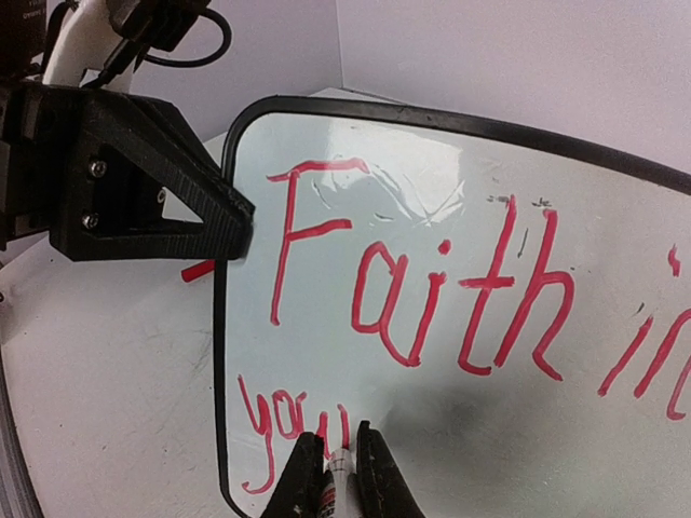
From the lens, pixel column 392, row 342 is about eleven centimetres away.
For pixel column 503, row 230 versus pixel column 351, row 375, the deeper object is pixel column 351, row 375.
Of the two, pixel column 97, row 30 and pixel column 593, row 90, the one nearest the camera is pixel column 97, row 30.
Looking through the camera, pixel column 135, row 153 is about eleven centimetres away.
